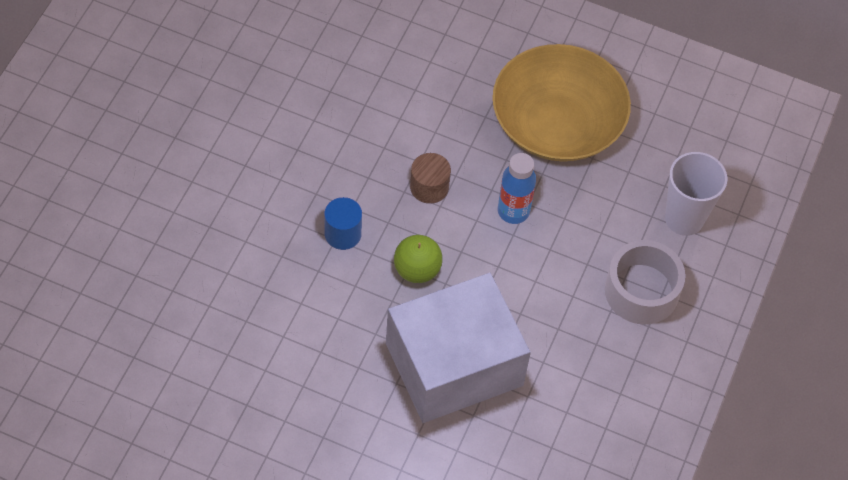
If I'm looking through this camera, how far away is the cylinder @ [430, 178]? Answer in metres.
2.32 m

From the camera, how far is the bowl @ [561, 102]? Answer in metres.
2.43 m

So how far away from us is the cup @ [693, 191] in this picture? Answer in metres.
2.34 m

